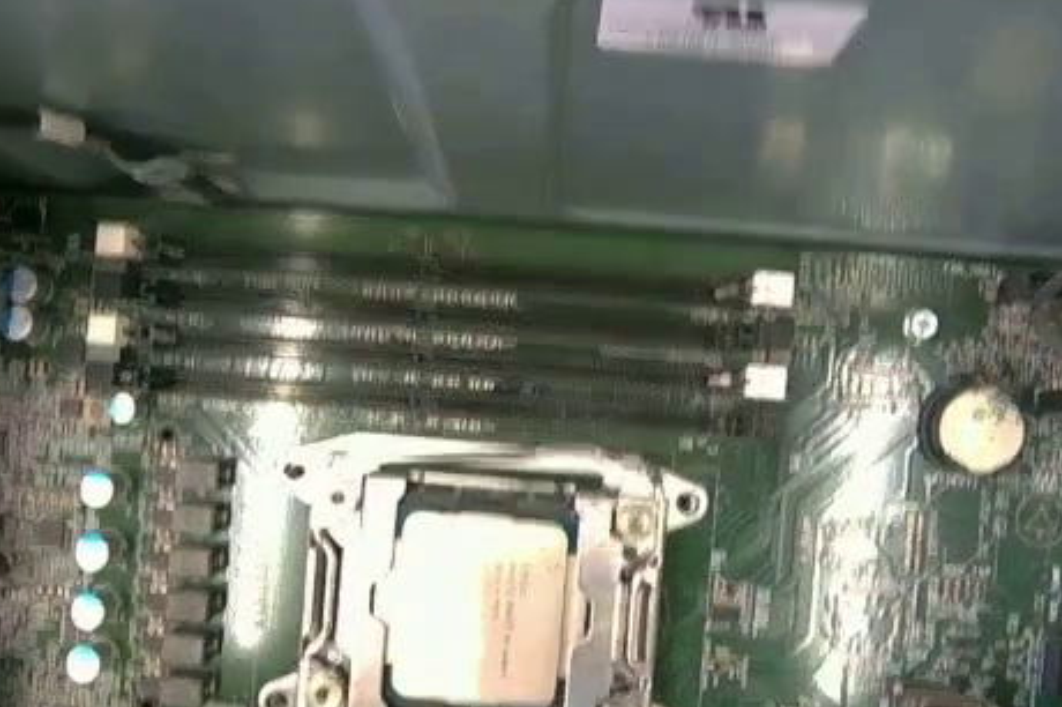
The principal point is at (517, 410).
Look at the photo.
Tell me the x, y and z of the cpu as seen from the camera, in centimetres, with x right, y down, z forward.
(-0.9, 4.5, 21.3)
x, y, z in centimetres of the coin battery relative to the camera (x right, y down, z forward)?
(10.8, 0.4, 21.3)
